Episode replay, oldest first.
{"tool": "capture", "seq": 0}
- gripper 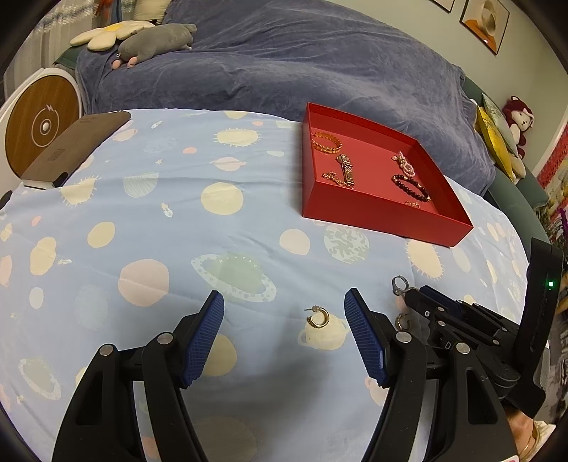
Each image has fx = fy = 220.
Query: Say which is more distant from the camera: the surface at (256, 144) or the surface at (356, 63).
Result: The surface at (356, 63).
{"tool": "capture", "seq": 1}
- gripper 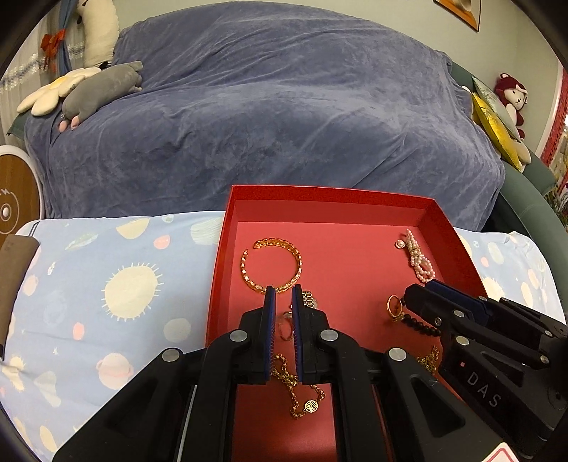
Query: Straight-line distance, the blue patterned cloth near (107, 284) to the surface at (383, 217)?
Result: Roughly 0.317 metres.
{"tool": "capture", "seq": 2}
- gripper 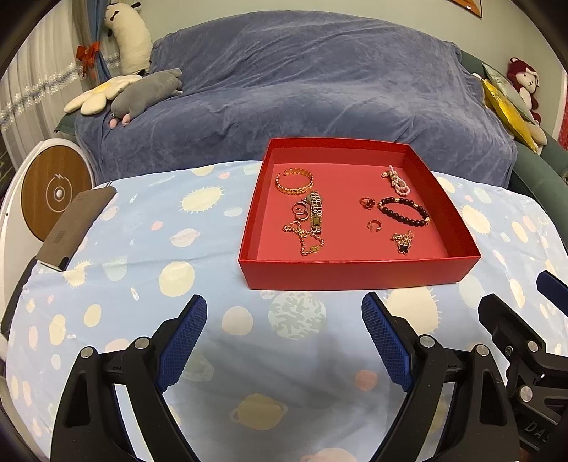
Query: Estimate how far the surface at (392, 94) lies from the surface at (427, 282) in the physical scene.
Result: Roughly 0.936 metres.
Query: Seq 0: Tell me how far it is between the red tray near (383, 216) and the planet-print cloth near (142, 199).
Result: Roughly 0.263 metres.
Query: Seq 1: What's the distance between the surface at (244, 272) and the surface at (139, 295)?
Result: Roughly 0.105 metres.
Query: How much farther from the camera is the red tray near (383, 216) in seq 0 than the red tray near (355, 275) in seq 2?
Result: 0.038 metres.
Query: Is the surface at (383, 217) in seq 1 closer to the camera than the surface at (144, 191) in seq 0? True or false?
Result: False.
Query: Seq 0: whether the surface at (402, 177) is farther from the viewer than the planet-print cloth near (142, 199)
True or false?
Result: True.
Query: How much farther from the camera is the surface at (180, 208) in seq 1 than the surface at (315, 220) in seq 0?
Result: 0.439 metres.
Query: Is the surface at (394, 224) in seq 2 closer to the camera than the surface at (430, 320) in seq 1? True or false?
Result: False.
